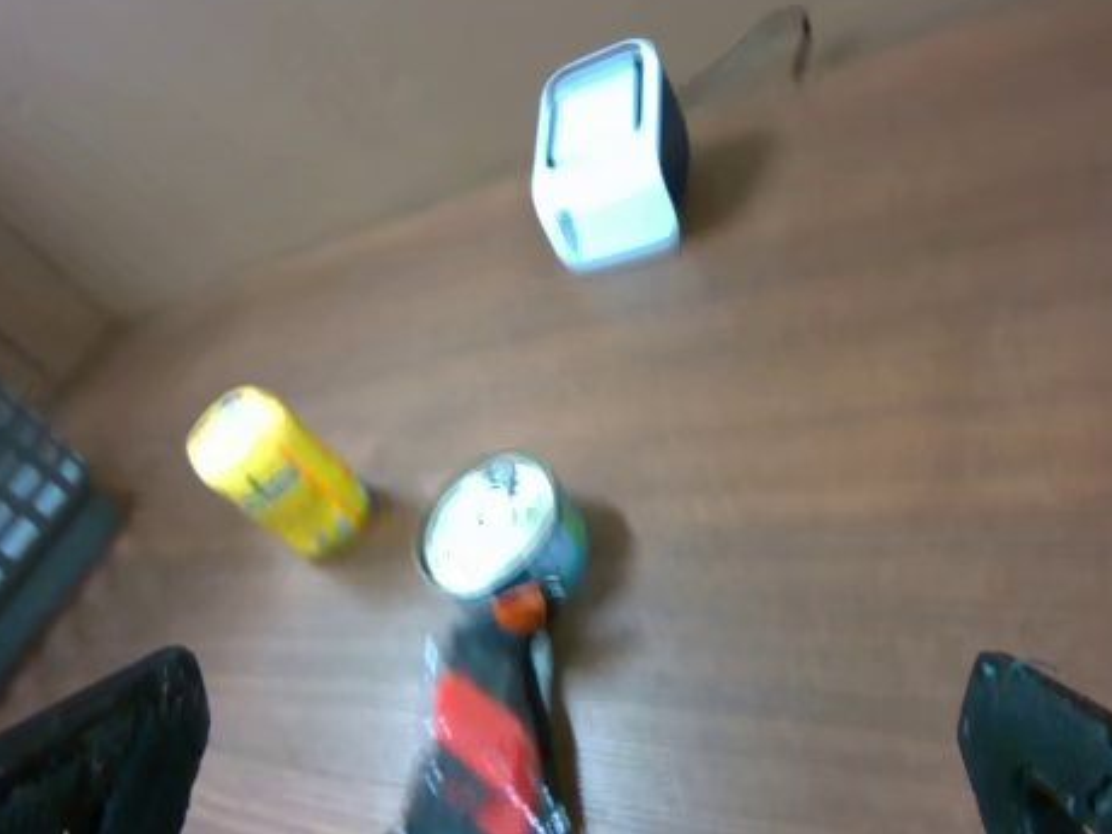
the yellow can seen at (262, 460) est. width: 5.1 centimeters.
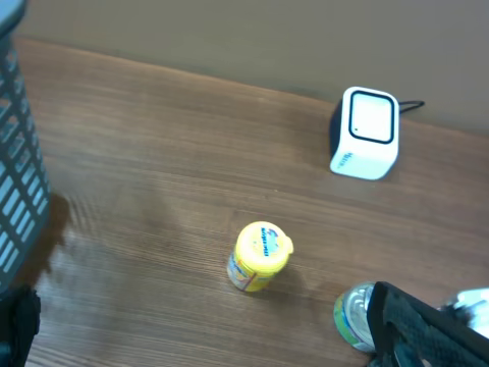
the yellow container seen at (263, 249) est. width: 5.2 centimeters.
